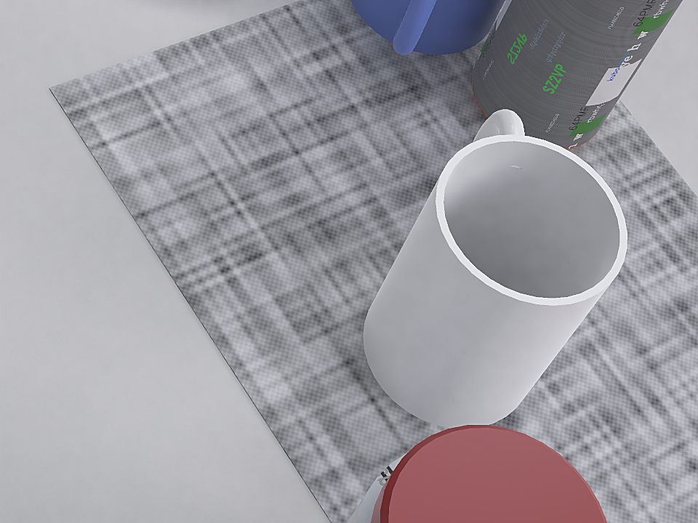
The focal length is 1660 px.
1. Let me know whether the mug at pixel (522, 242) is farther from the camera than 40cm. Return JSON.
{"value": true}
2. Tell me the distance from the camera to the surface at (424, 430). Give it in cm. Return JSON.
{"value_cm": 67.1}
3. Tell me how far it is between the mug at pixel (522, 242) and the surface at (679, 314). Give it in cm. Return JSON.
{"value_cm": 9.9}
4. What's the camera's distance to the surface at (617, 188) in cm? Return JSON.
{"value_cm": 76.4}
